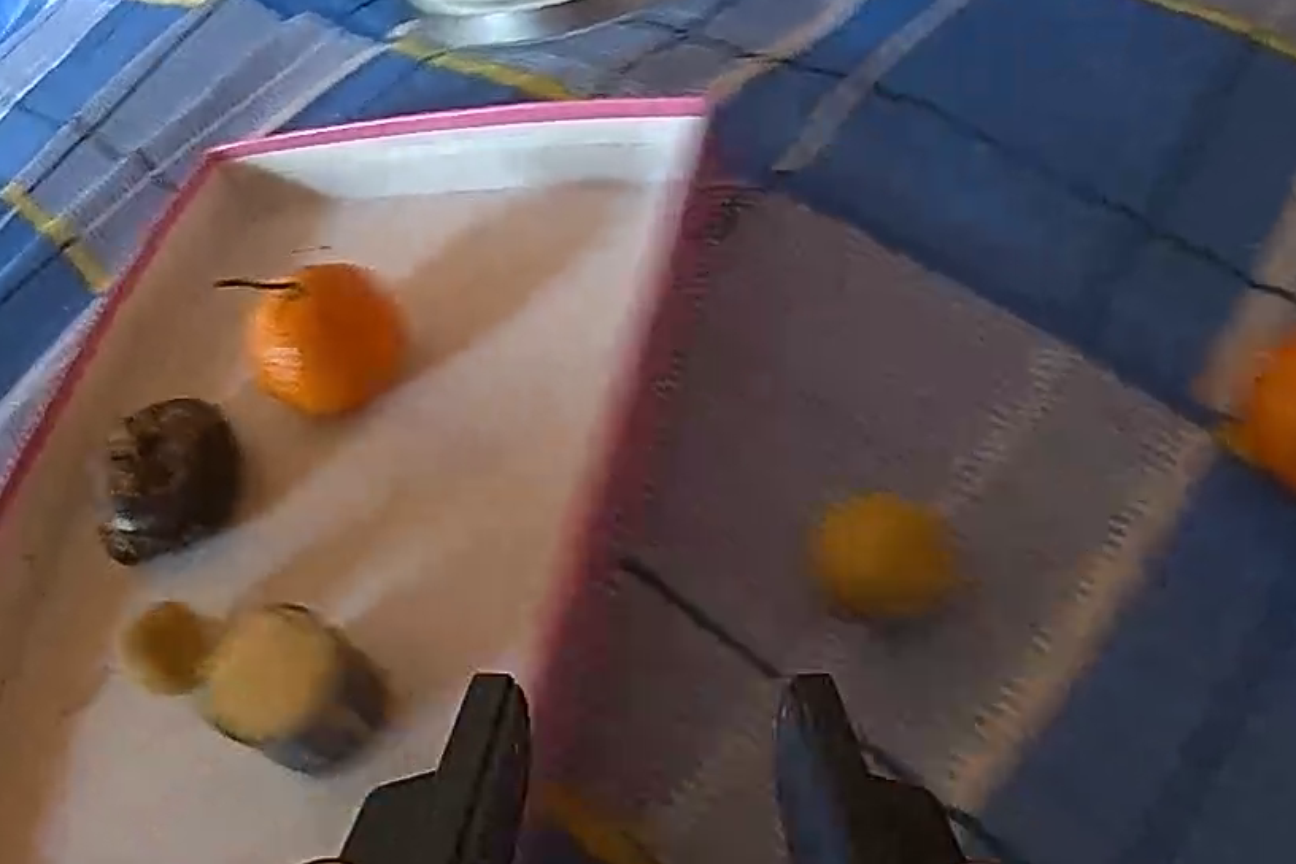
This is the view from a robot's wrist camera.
The wider of the yellow fruit at column 877, row 547 and the dark brown wrinkled fruit at column 172, row 459 in real life is the dark brown wrinkled fruit.
Carrying the yellow fruit at column 877, row 547 to the dark brown wrinkled fruit at column 172, row 459 means a horizontal move to the left in the frame.
